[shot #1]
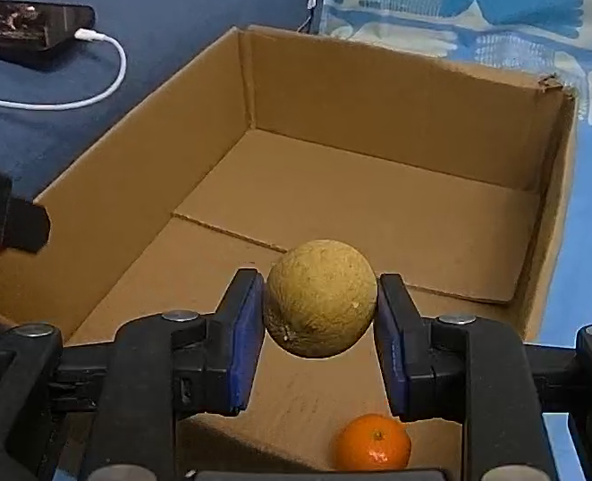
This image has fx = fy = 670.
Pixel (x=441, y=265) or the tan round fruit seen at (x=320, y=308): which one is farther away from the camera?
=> Pixel (x=441, y=265) is the farther one.
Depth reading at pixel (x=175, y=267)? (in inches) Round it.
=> The depth is 19 in.
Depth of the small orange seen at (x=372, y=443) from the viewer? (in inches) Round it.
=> 13 in or so.
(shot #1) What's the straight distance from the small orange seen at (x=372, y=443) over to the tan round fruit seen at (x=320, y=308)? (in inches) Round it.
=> It's about 9 in.
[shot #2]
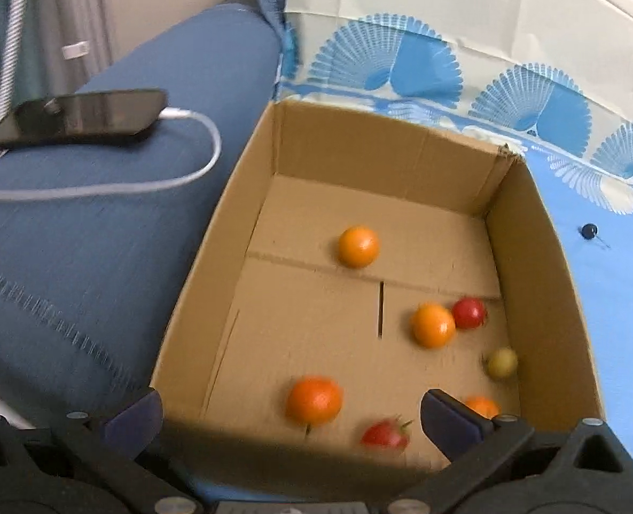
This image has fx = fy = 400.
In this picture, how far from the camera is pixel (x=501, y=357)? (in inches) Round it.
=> The depth is 12 in.
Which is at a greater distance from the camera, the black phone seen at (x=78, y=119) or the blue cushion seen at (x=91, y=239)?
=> That would be the black phone.
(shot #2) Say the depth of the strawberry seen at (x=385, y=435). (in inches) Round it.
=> 10 in, roughly.
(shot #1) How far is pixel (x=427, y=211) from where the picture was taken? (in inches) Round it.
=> Roughly 20 in from the viewpoint.
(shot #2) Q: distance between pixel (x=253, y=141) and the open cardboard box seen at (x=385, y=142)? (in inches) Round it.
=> About 6 in, straight-line.
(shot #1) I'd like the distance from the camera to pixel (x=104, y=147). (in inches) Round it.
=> About 17 in.
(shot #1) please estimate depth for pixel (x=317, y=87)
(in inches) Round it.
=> 21 in.
